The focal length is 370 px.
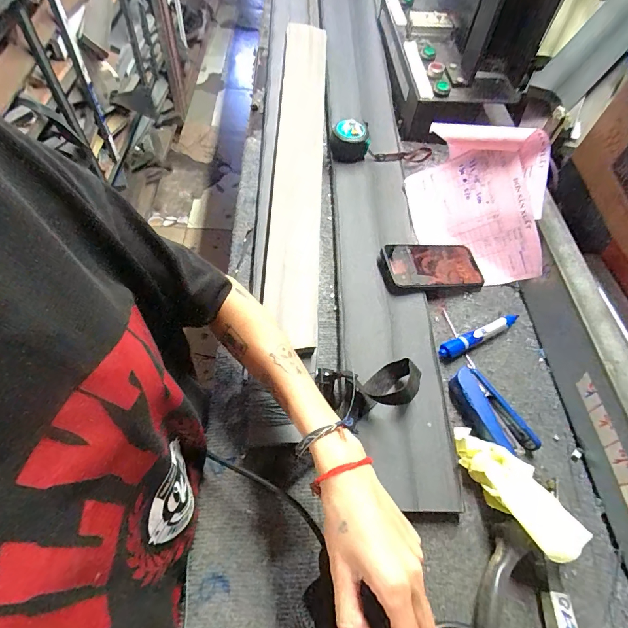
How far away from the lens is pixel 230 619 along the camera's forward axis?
32.3 centimetres

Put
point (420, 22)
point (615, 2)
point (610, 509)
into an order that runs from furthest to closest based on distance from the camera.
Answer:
1. point (420, 22)
2. point (615, 2)
3. point (610, 509)

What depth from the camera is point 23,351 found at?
0.608 feet

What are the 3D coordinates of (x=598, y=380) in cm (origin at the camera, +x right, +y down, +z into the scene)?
(30.1, 7.0, 39.5)

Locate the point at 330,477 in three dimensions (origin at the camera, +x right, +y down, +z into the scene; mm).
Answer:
(12, 122, 277)

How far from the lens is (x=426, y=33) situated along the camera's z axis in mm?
731

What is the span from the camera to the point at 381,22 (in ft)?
2.903

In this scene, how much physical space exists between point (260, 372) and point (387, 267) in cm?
24.5

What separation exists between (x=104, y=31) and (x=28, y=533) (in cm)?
147.0

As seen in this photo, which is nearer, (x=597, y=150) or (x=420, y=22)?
(x=597, y=150)

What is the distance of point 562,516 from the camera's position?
12.83 inches

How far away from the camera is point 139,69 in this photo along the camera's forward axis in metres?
1.409

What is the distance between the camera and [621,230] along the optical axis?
0.476 m

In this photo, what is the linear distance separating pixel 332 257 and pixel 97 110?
1063mm

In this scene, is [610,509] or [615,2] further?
[615,2]

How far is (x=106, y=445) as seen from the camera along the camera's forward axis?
0.707 feet

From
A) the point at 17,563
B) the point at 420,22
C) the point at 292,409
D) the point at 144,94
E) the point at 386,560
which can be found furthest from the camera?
the point at 144,94

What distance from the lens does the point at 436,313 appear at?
1.654ft

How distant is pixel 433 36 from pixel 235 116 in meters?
1.981

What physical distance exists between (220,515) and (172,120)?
6.518 feet

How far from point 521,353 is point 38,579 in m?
0.504

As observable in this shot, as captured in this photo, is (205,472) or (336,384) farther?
(336,384)

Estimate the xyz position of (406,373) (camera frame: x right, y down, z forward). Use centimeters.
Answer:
(10.3, 6.6, 41.4)
